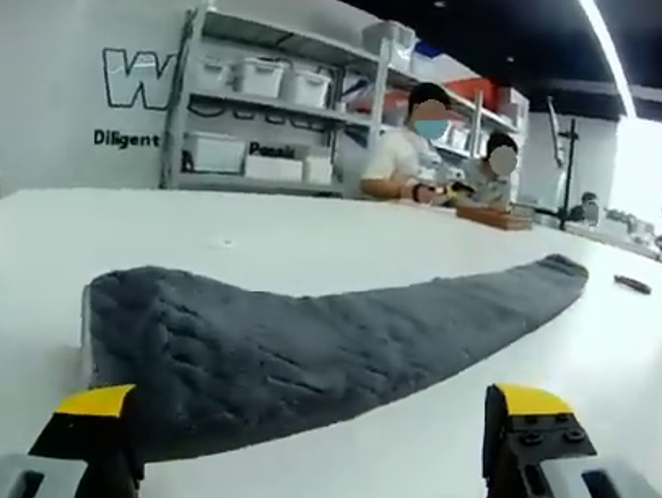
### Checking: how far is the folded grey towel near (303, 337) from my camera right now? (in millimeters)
The folded grey towel near (303, 337) lies at roughly 213 mm from the camera.

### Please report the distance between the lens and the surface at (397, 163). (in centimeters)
The distance between the lens and the surface at (397, 163) is 162.8 cm.

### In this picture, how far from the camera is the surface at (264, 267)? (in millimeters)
Along the camera's viewing axis, the surface at (264, 267) is 411 mm out.

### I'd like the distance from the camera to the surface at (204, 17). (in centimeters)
The surface at (204, 17) lies at roughly 165.8 cm from the camera.

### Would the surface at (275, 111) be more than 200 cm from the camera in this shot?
yes

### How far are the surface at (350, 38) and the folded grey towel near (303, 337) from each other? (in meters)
In the real scene, the surface at (350, 38) and the folded grey towel near (303, 337) are separated by 3.524 m, point to point.

